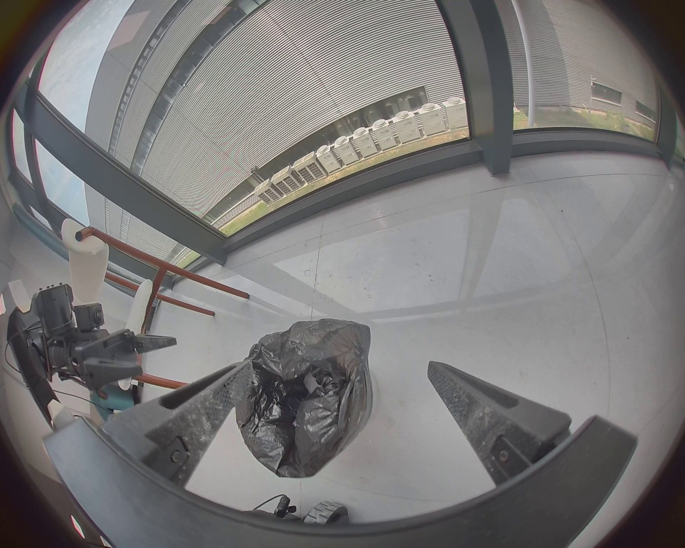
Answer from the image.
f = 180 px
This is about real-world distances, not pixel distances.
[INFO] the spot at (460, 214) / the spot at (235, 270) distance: 1.058 m
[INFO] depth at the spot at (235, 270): 0.946 m
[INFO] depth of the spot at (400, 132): 0.506 m
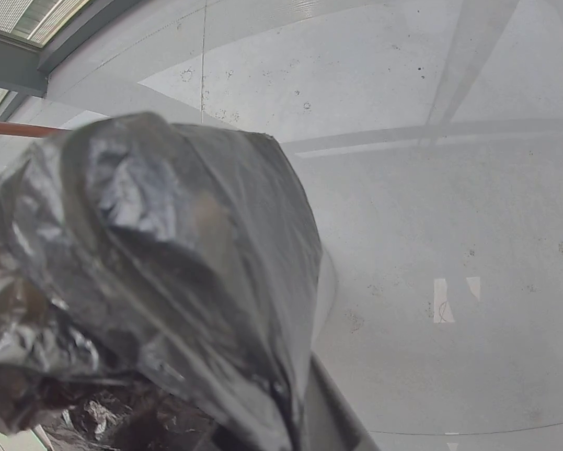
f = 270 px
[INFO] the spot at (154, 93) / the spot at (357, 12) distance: 0.412 m
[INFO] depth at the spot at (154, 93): 0.492 m
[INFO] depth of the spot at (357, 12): 0.333 m
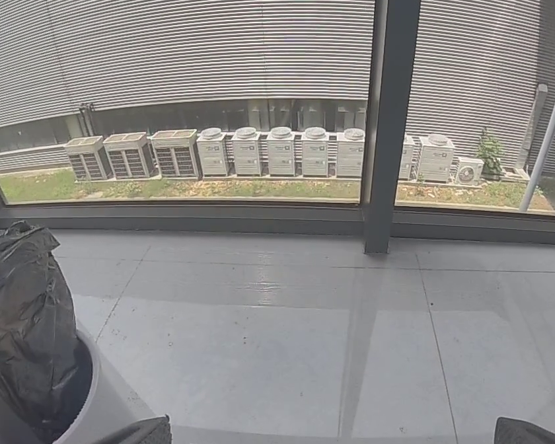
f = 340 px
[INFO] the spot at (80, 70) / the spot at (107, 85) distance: 0.120 m
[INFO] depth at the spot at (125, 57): 0.855 m
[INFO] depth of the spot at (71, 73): 0.881 m
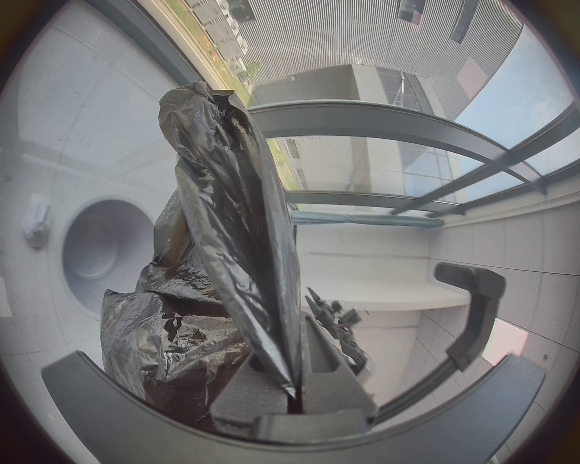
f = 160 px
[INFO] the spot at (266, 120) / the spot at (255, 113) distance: 0.073 m
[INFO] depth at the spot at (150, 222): 0.437 m
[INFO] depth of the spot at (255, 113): 0.677 m
